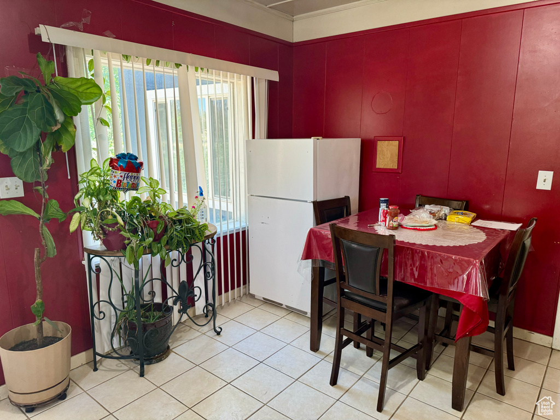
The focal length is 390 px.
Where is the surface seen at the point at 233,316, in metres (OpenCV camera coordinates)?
(-0.39, 0.89, 3.22)

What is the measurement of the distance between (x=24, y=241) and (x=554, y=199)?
3.37m

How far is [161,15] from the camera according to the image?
2.64m

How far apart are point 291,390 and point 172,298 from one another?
46.0 inches

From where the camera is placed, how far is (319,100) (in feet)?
12.0

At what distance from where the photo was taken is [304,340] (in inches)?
112

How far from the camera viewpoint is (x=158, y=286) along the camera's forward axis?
2.82 m

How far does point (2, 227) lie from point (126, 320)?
3.00ft

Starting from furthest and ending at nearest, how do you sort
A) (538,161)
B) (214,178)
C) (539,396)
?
1. (214,178)
2. (538,161)
3. (539,396)

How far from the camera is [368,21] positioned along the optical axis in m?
3.25

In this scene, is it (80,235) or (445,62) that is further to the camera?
(445,62)

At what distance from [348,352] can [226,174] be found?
170 cm

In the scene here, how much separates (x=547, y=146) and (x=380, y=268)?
1.54m

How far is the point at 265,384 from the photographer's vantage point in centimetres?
234

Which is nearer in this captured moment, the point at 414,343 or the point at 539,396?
the point at 539,396

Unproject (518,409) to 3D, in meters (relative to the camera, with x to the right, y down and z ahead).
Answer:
(1.31, 1.10, 2.12)

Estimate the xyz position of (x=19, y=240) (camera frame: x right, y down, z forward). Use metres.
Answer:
(-1.49, 0.17, 2.20)

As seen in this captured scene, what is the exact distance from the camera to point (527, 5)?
8.37ft

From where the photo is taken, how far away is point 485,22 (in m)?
2.71

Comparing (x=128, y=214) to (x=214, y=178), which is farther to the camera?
(x=214, y=178)

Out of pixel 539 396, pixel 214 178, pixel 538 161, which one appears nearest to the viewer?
pixel 539 396

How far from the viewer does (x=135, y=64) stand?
2.54 metres

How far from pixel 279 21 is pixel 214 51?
0.89 m
